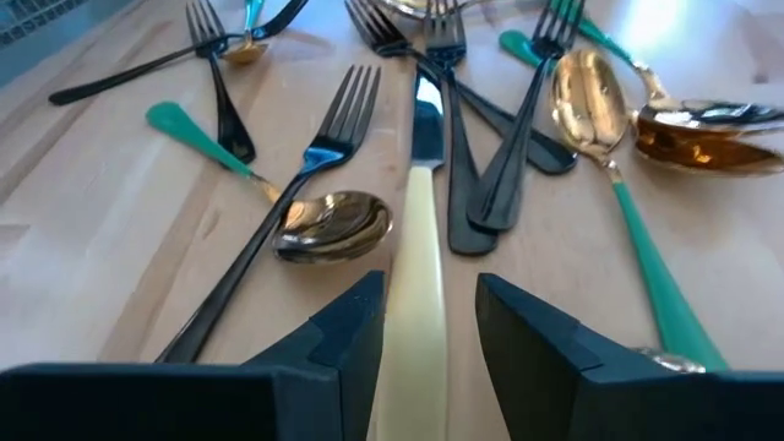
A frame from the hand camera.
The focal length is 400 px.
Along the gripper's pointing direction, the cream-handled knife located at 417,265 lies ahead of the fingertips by 3 cm.
